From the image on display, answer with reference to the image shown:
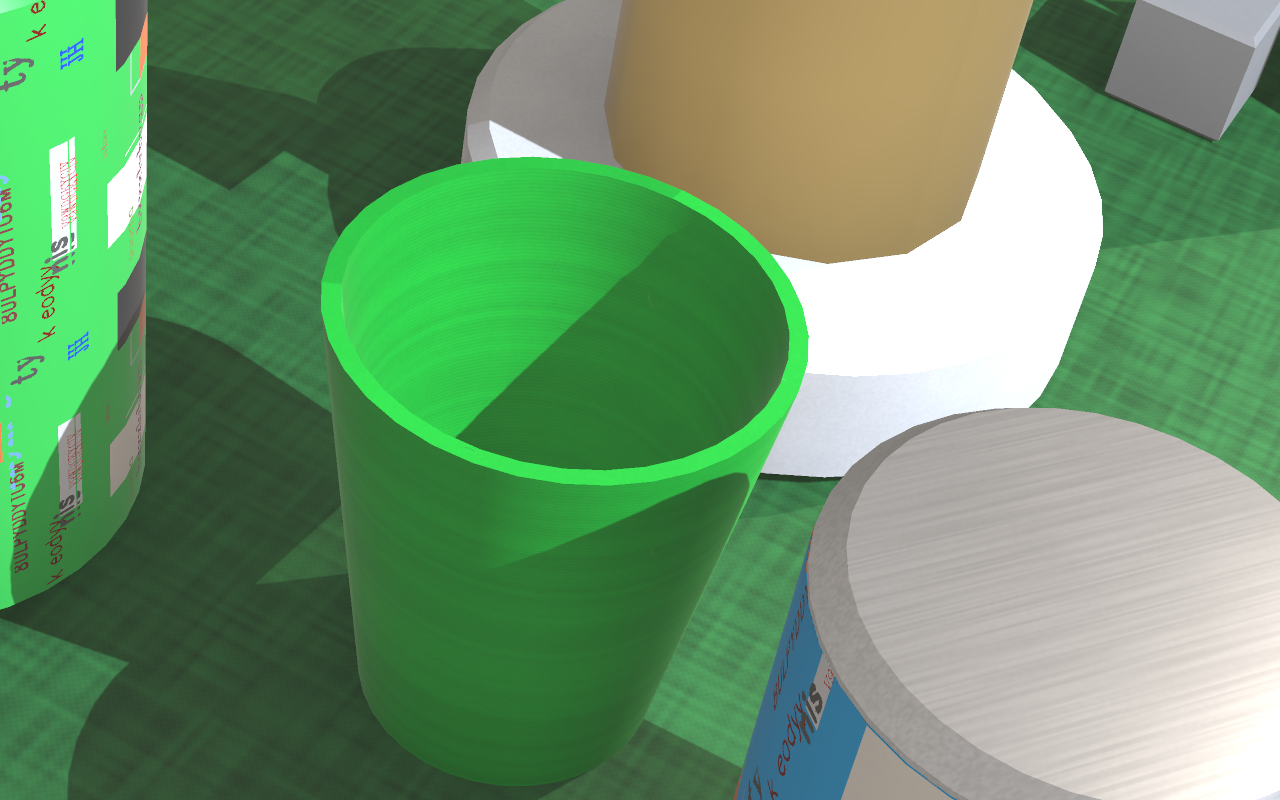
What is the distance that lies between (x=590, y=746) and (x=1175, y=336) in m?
0.186

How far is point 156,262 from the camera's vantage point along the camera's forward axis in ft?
1.534

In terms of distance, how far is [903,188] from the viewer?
0.437m

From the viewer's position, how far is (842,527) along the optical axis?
287 millimetres

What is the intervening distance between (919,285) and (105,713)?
17.3 cm

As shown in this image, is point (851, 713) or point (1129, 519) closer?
point (851, 713)

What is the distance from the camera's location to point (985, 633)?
0.906 feet

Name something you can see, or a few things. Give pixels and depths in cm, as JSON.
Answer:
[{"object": "cup", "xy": [558, 369], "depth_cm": 39.4}]

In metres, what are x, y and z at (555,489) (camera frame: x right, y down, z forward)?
(-0.012, 0.013, 0.321)

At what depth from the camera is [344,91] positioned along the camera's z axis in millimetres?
519

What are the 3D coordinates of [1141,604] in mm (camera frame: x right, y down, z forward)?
(62, 25, 284)

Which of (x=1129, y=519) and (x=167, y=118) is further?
(x=167, y=118)

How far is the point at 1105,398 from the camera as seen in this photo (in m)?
0.481

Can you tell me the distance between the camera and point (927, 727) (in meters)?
0.266

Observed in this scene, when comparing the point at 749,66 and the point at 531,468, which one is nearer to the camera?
the point at 531,468

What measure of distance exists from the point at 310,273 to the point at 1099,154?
0.195 meters

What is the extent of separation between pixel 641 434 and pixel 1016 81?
0.503 ft

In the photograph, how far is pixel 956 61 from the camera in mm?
418
